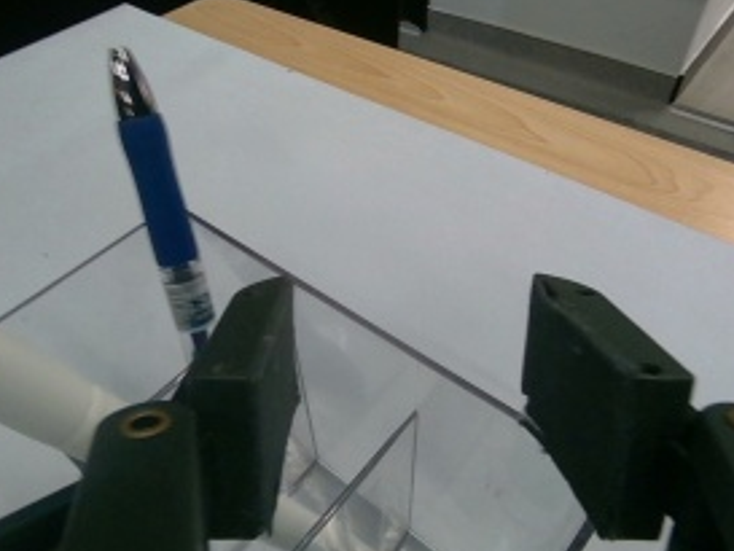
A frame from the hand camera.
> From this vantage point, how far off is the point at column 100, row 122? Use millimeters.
379 mm
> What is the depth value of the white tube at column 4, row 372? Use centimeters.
8.9 cm
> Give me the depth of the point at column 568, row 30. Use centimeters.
156.9 cm
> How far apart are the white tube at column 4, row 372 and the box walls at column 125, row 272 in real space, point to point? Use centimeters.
6.7 cm
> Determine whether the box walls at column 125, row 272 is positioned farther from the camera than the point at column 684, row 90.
No
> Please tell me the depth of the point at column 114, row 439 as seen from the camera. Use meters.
0.064 m
